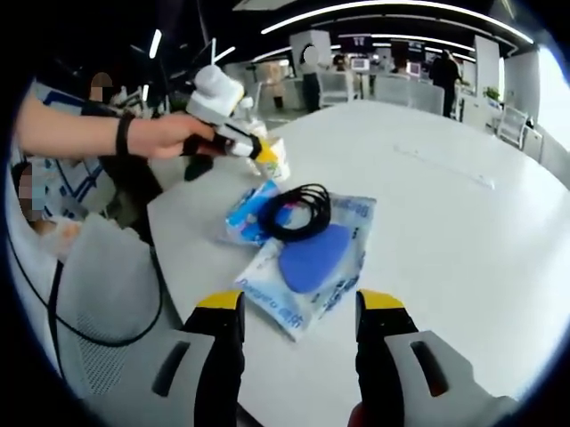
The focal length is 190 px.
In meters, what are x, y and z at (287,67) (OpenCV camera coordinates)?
(-0.181, -3.496, 3.712)

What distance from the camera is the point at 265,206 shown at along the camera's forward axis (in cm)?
30.6

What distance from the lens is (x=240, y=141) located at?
10.20 inches

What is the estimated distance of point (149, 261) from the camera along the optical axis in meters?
0.268

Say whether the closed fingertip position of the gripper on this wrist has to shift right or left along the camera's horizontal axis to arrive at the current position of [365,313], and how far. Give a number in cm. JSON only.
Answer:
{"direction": "right", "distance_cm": 2.4}

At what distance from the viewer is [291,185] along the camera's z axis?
0.373 metres

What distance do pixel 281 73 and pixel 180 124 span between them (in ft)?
16.122

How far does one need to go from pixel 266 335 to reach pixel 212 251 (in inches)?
6.40

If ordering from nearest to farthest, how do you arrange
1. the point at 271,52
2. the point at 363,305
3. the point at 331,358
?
1. the point at 363,305
2. the point at 331,358
3. the point at 271,52

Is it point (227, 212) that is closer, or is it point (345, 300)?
point (345, 300)

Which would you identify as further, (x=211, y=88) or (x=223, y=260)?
(x=223, y=260)

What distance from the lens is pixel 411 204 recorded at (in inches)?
10.91

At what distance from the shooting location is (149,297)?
0.215 metres

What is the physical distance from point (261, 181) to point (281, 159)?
0.080m

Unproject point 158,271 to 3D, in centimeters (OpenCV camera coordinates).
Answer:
(-25.4, 12.0, 27.1)

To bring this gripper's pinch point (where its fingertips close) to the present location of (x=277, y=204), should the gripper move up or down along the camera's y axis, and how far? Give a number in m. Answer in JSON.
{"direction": "up", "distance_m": 0.062}

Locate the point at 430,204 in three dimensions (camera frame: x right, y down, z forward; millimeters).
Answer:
(238, -7, 268)

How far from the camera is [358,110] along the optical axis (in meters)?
0.749

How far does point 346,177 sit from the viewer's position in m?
0.362

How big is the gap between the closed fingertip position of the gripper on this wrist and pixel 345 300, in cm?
9.0

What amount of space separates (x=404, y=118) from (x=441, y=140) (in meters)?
0.230

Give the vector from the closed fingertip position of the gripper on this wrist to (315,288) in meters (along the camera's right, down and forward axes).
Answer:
(0.013, 0.036, 0.072)

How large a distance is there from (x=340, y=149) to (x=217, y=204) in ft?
1.064

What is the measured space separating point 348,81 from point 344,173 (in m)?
2.448

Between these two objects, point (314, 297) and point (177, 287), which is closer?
point (314, 297)

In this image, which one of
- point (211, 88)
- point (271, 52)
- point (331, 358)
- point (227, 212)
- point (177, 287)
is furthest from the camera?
point (271, 52)

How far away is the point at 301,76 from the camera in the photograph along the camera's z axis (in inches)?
127.10
